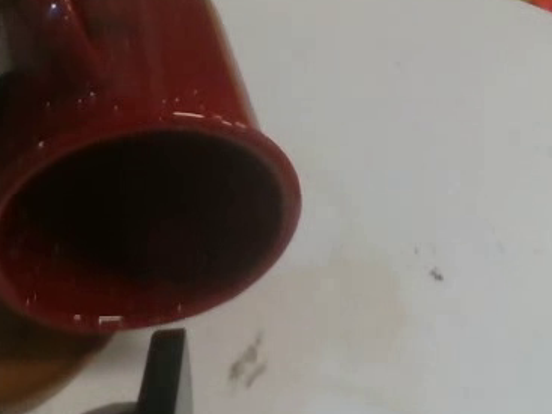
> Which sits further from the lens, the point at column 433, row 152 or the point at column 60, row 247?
The point at column 433, row 152.
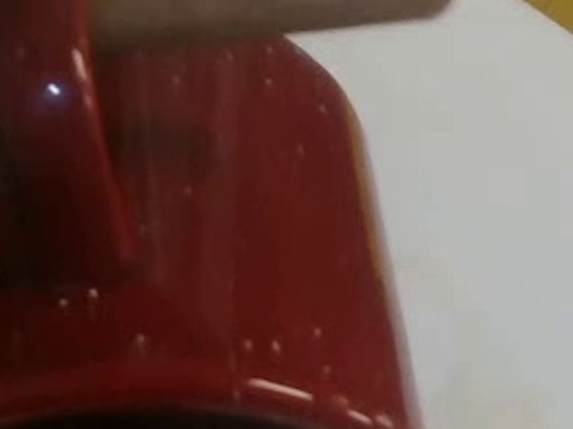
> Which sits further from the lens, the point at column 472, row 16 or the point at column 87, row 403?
The point at column 472, row 16.
